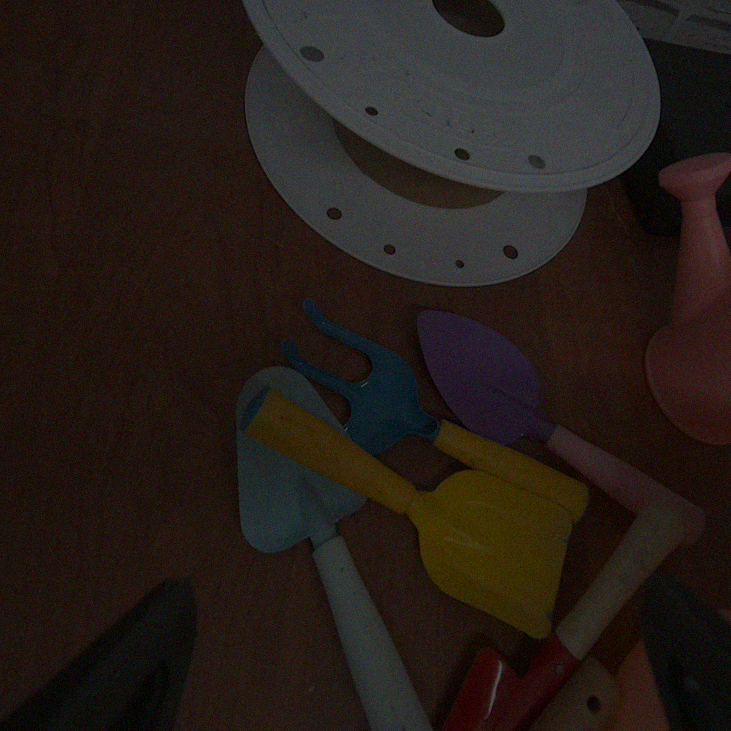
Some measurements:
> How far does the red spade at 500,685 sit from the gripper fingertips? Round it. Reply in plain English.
The red spade at 500,685 is located 7 inches from the end effector's fingertips.
